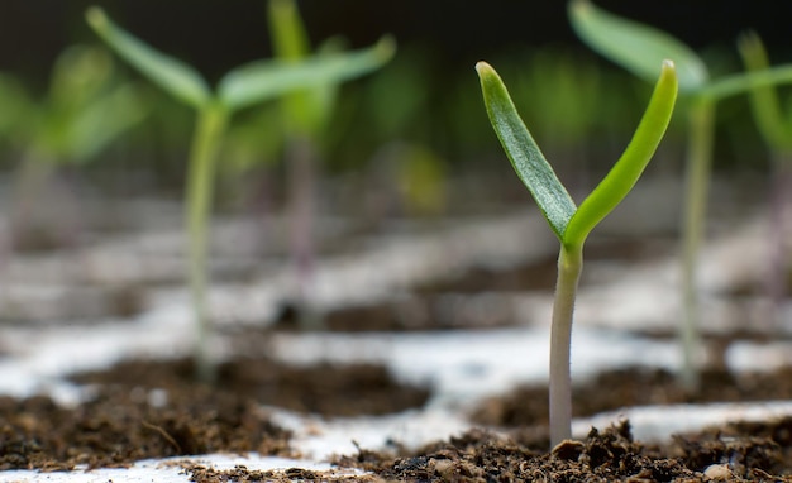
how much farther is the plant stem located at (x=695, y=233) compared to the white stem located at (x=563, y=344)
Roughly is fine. About 6 cm.
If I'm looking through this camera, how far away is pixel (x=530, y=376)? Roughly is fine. About 26 cm.
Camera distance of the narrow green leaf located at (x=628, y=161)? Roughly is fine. About 16 cm.
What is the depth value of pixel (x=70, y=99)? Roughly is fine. About 34 cm.
